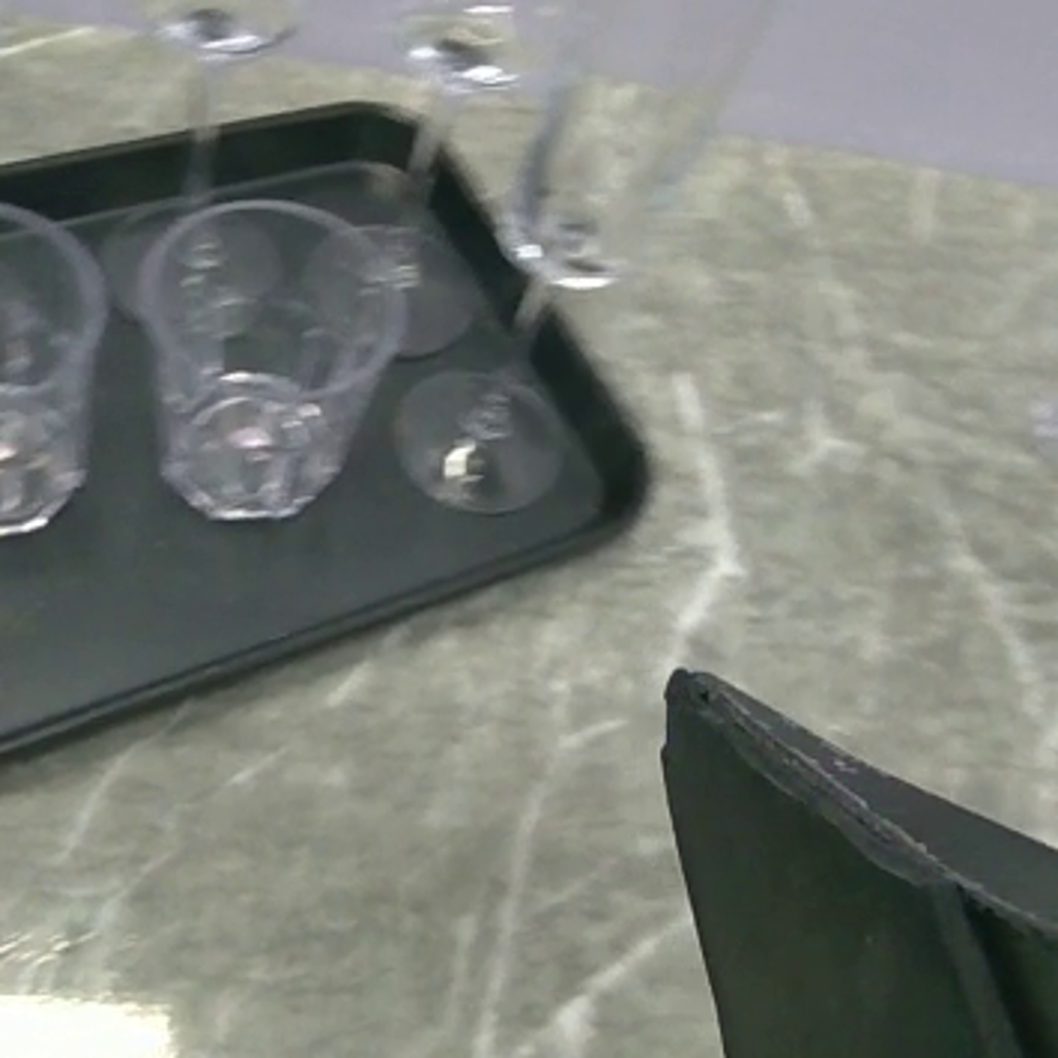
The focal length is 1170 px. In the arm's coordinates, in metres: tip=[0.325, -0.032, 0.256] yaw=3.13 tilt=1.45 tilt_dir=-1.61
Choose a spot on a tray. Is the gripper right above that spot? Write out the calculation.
Tray: pixel (132, 605)
Going straight down, the gripper lands at: (194, 1032)
Gap right in the image ≈ -0.035 m
Gap up in the image ≈ 0.140 m
Image right, in the arm's axes = (cos(yaw), sin(yaw)) = (cos(3.13), sin(3.13)) = (-1.000, 0.012)
Image up, in the arm's axes = (-sin(yaw), cos(yaw)) = (-0.012, -1.000)
Move = gap right · image right + gap up · image up = -0.035 · (-1.000, 0.012) + 0.140 · (-0.012, -1.000) = (0.033, -0.140) m
Goal = tip + move = (0.325, -0.032) + (0.033, -0.140) = (0.358, -0.172) m
Distance to move = √(0.033² + (-0.140)²) = 0.144 m
Lined up (within 0.02 m)? 0.144 ≥ 0.02, so no
